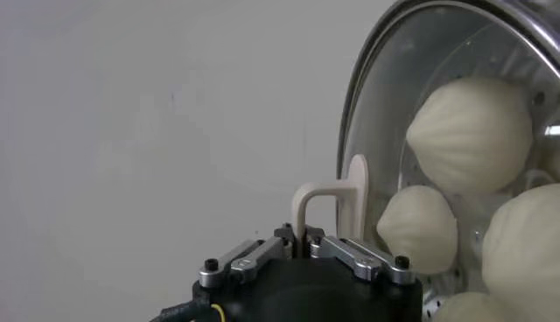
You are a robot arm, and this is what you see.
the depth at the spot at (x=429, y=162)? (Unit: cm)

19 centimetres

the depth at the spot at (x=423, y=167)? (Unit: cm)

20 centimetres

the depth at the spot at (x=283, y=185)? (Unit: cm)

48 centimetres

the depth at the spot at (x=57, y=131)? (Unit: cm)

48 centimetres

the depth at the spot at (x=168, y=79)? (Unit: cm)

47 centimetres

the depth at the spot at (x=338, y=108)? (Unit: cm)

48 centimetres

